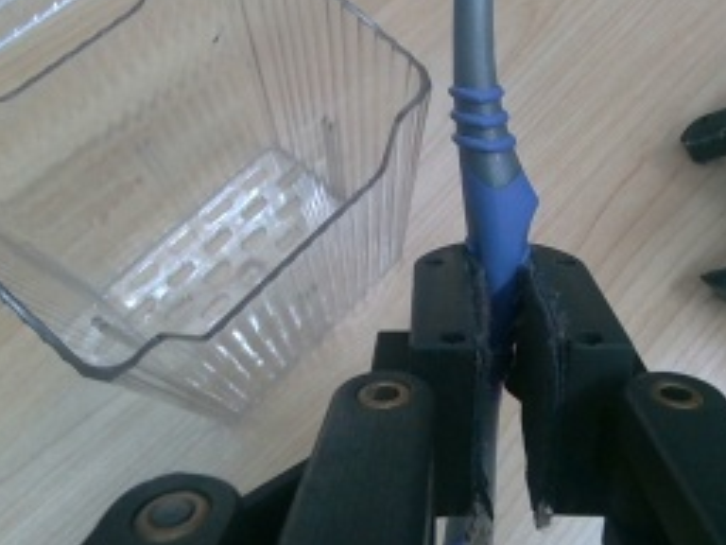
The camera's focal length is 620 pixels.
(1) distance from camera to the pale wooden table at (713, 24)? Report lengths in meters. Just the number.
Solution: 0.293
(2) Depth estimate for the slotted handle cut-out at (58, 32), please. Report lengths in meters. Just the number.
Solution: 0.173
(3) Between the slotted handle cut-out at (58, 32) and the pale wooden table at (713, 24), how far is it? Report lengths in meters. Just the number.
Solution: 0.291
